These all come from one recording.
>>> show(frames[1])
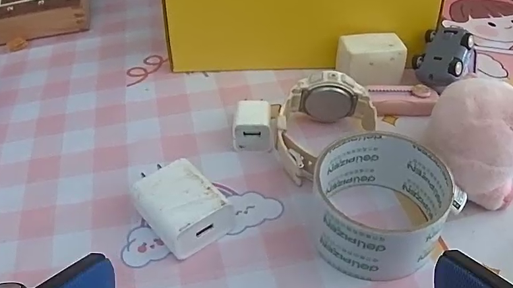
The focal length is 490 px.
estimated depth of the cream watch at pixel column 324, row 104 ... 14.3 inches
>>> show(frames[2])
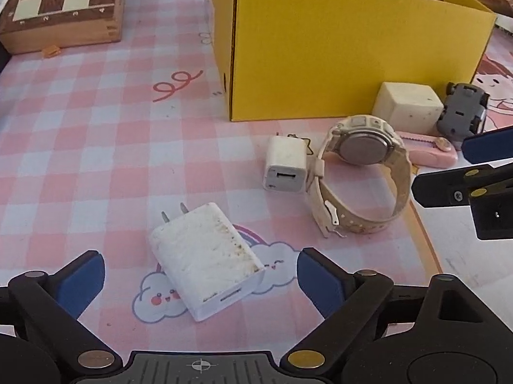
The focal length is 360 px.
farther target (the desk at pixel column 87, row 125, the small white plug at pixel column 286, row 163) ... the desk
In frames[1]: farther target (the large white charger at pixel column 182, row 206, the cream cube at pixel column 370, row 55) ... the cream cube
